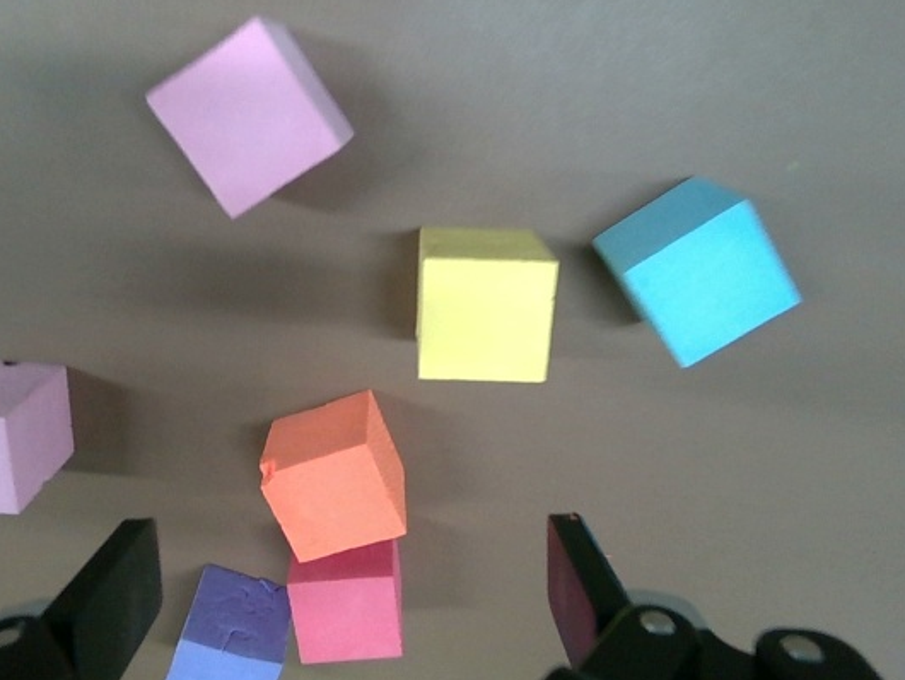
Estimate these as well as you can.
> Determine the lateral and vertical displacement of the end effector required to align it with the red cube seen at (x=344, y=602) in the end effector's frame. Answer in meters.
Move 0.017 m left and 0.139 m down.
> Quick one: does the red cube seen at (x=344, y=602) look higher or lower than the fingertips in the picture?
In the picture, the red cube seen at (x=344, y=602) appears lower than the fingertips.
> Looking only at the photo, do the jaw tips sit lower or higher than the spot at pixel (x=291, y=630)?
The jaw tips are higher in the photo.
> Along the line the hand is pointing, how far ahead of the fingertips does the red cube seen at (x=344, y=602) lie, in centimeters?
Roughly 18.5 cm ahead of the tips.
